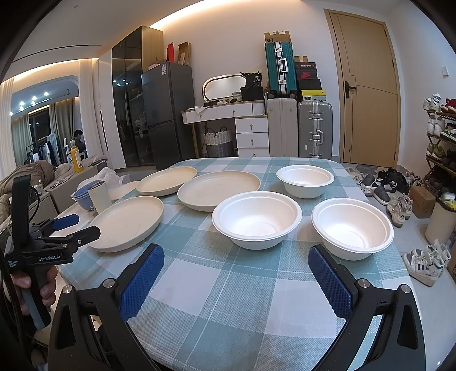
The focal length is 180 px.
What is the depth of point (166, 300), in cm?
18.3
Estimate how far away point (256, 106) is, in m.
1.705
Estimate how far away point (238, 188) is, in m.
0.459
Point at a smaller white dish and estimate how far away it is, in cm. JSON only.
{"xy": [257, 221], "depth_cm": 32.3}
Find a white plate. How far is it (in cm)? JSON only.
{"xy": [125, 223], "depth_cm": 34.1}
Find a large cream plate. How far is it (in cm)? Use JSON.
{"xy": [165, 182], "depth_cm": 55.9}
